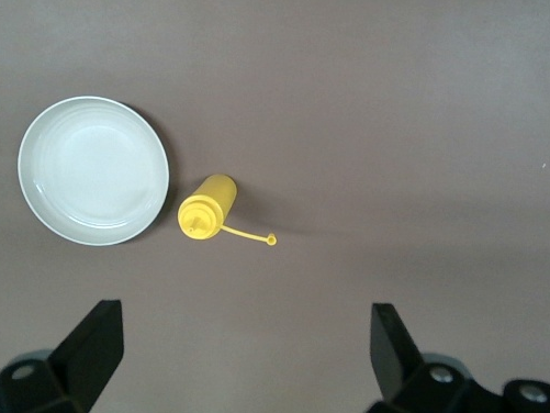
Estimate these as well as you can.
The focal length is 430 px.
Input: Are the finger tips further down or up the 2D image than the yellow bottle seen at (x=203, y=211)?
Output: down
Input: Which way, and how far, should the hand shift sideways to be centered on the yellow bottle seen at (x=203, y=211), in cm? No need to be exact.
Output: left 6
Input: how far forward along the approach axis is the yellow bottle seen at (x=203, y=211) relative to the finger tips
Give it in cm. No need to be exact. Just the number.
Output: 26
